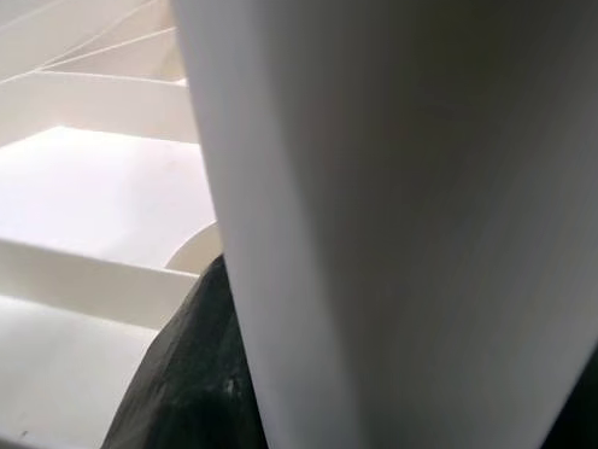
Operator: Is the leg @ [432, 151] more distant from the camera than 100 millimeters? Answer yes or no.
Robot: no
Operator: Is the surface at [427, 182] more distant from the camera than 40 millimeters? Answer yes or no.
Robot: yes
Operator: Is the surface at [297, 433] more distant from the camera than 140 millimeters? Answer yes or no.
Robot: no
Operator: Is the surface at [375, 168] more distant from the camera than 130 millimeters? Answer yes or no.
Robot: no
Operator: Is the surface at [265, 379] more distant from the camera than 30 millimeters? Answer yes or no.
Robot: yes
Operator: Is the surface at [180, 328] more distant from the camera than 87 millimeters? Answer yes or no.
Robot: no
